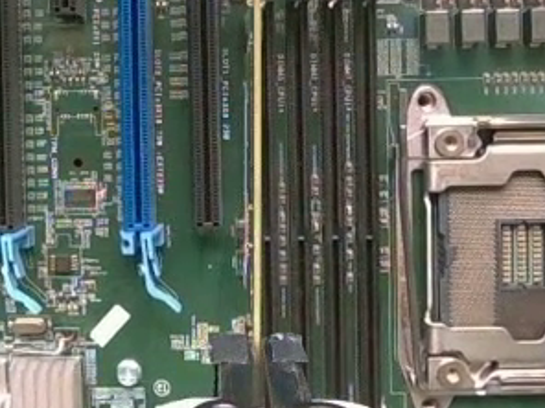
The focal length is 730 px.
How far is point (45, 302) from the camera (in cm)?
22.6
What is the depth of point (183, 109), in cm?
22.3
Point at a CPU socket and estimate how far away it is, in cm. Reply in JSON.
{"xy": [523, 208], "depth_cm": 21.7}
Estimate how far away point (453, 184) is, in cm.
21.5
